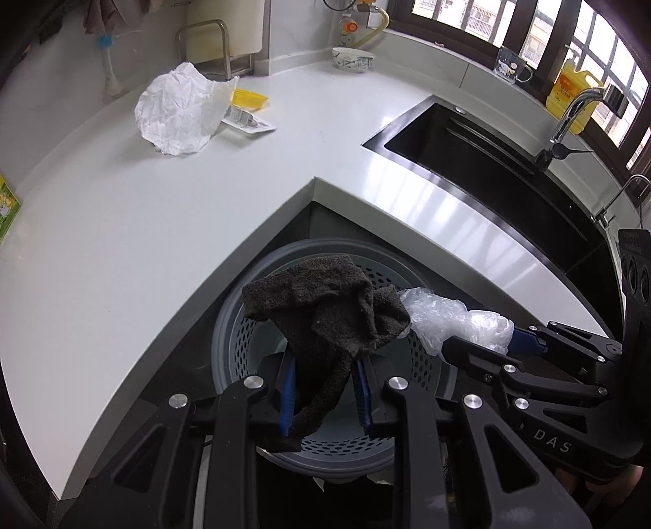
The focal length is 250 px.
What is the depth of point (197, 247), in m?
0.197
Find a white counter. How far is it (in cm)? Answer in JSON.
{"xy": [143, 244], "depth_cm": 19.1}
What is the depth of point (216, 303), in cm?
24.0
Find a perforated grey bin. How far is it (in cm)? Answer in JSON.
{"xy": [232, 338], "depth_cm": 24.6}
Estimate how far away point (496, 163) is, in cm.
47.9
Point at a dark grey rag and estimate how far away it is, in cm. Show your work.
Pixel: (326, 313)
Edge pixels: (242, 290), (346, 383)
Size in the image = sqrt((346 - 242)**2 + (383 - 290)**2) = 140 px
True size ~ 5.8 cm
Distance from the camera = focal length * true size / size in the image = 250 * 5.8 / 140 = 10.4 cm
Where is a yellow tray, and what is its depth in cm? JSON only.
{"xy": [250, 100], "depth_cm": 30.7}
